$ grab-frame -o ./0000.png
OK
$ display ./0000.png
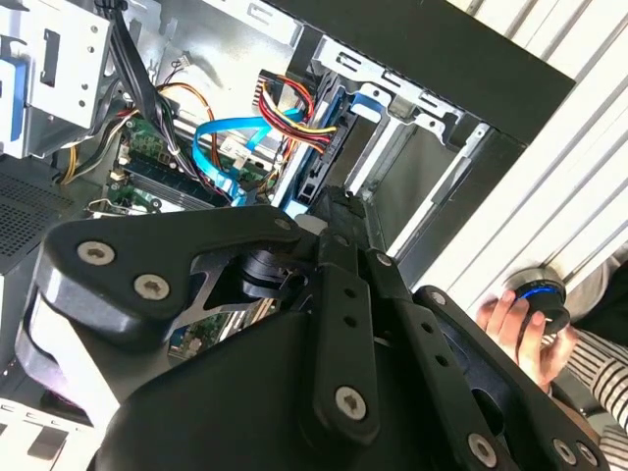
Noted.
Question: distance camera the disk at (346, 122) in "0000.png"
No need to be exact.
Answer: 220 millimetres.

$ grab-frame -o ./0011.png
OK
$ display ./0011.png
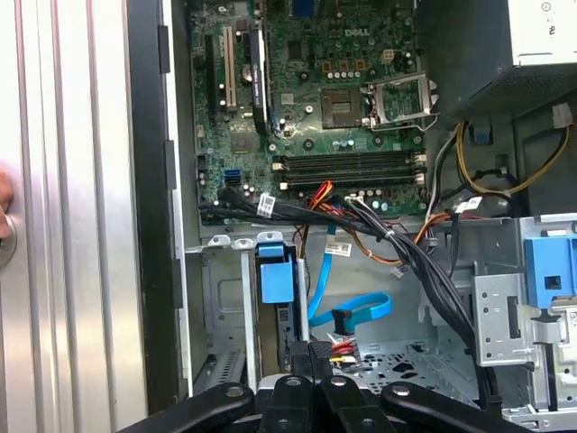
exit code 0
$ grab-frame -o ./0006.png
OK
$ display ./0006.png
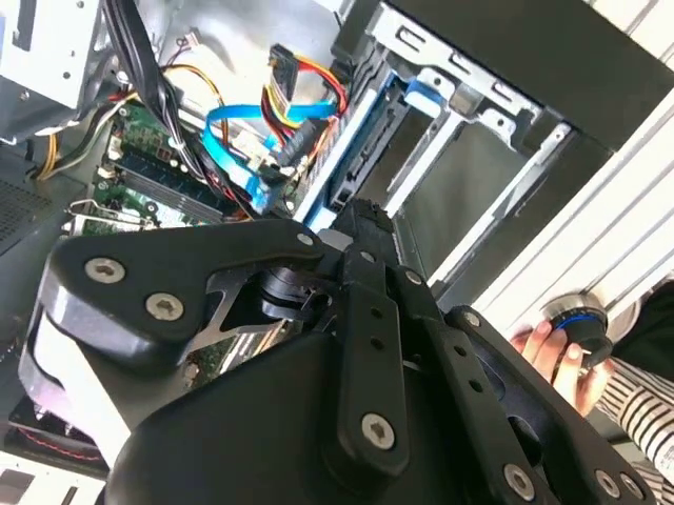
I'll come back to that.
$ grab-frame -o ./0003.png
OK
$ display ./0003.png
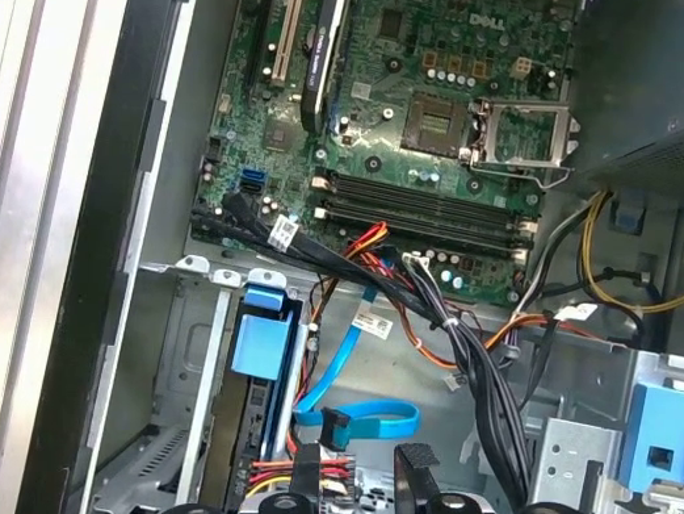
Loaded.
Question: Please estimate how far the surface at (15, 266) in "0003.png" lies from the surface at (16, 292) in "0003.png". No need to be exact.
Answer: 20 millimetres.

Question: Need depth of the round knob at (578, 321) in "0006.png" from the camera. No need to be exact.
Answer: 425 millimetres.

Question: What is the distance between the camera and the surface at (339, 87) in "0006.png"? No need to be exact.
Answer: 238 millimetres.

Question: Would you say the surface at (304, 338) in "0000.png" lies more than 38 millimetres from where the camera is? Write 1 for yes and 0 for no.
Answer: 1

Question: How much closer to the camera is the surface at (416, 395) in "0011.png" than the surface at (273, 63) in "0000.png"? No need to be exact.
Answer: 243 millimetres.

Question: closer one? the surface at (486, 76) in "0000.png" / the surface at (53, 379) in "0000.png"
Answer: The surface at (53, 379) in "0000.png".

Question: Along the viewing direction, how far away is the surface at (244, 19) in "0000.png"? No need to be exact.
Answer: 180 millimetres.

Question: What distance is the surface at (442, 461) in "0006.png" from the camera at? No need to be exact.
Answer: 72 millimetres.

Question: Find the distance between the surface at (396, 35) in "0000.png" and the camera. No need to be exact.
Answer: 177 millimetres.

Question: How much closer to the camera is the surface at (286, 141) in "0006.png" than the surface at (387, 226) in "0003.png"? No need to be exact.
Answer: 185 millimetres.

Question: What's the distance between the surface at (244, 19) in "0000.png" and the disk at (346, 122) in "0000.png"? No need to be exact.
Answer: 74 millimetres.

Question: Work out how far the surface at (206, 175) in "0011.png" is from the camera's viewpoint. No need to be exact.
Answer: 376 millimetres.

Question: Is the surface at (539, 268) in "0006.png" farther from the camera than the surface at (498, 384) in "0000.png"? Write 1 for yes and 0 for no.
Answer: 1

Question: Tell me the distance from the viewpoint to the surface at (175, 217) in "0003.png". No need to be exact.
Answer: 342 millimetres.

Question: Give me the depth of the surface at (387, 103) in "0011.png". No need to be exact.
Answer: 384 millimetres.

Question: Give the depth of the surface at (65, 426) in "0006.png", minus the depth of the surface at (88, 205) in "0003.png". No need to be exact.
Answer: 121 millimetres.

